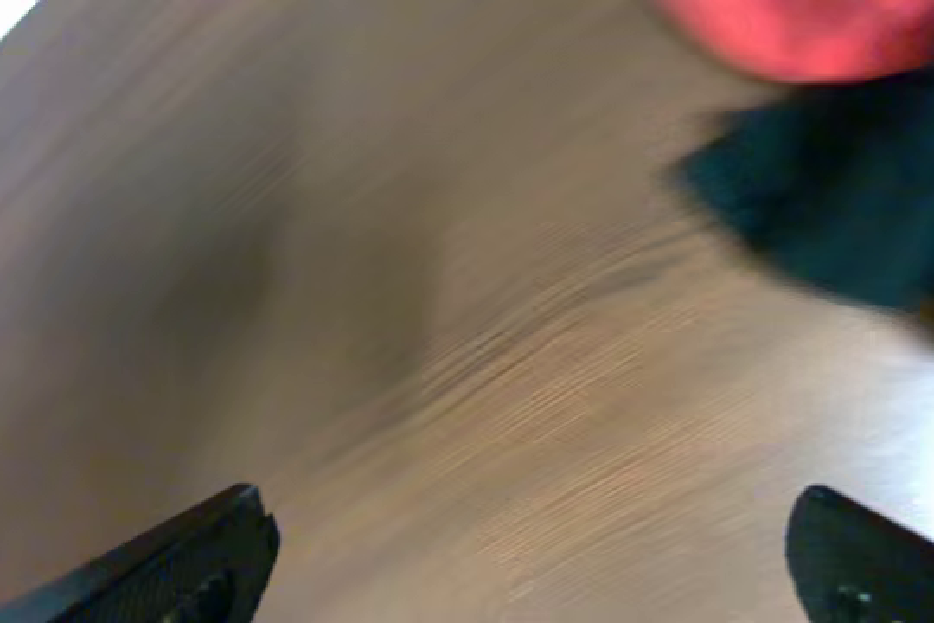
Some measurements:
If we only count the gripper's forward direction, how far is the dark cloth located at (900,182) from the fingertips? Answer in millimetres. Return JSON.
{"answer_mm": 155}

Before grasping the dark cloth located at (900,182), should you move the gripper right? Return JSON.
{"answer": true}

